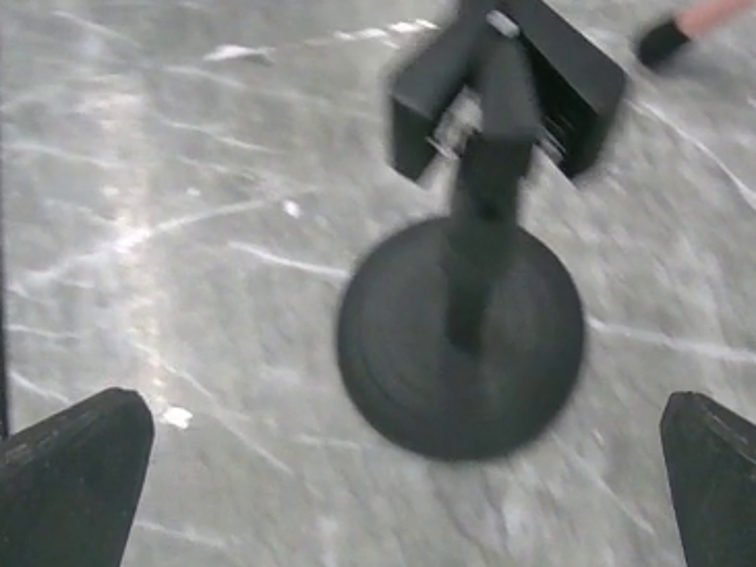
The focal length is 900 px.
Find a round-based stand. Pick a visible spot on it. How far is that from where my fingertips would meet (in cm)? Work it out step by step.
Where the fingertips would meet: pixel (397, 417), depth ≈ 14.9 cm
Round-based stand: pixel (456, 402), depth ≈ 38.1 cm
Ahead = object depth - fingertip depth = 38.1 - 14.9 = 23.2 cm
Right of the fingertips ≈ 1.6 cm
Down from the fingertips ≈ 2.3 cm
Distance = √(ahead² + right² + down²) = √(23.2² + 1.6² + 2.3²) = 23.4 cm
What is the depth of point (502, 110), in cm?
18.5
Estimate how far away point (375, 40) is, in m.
0.440
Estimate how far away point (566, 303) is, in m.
0.397
